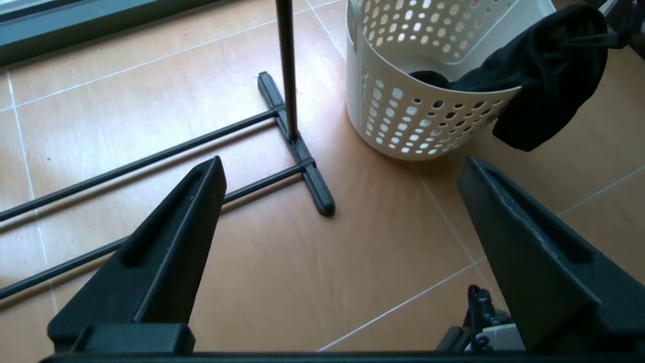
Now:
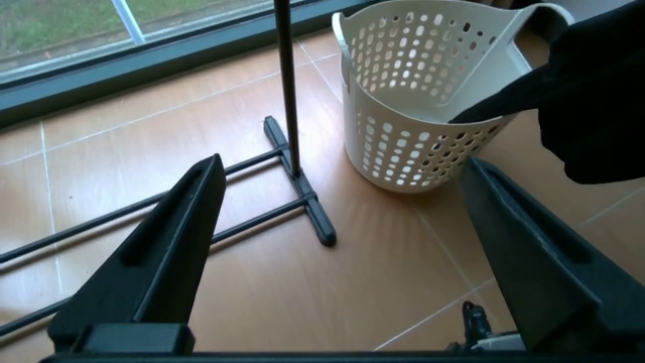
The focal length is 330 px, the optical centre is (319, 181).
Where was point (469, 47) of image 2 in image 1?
out of view
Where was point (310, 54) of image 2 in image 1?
[310, 1]
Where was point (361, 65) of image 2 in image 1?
[368, 15]
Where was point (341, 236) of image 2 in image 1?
[339, 205]
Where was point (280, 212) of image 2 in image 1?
[276, 179]
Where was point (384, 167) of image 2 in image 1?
[389, 135]
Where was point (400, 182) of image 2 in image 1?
[405, 150]
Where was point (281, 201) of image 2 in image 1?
[277, 166]
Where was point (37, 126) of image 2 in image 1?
[4, 78]
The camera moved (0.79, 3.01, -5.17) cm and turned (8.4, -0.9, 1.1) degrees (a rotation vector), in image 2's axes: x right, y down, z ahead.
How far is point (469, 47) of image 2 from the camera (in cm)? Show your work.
Match in image 1: out of view, so can't triangulate
Estimated depth ≈ 74.8 cm
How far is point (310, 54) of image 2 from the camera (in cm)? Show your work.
Match in image 1: (310, 1)
Lens distortion: small
With the camera's turn undone = (310, 1) rotated by (-8.4, 0.9, -1.1) degrees = (313, 60)
Shift in y = 60 - 54 = 6 px, too small to triangulate
Estimated depth ≈ 101.6 cm
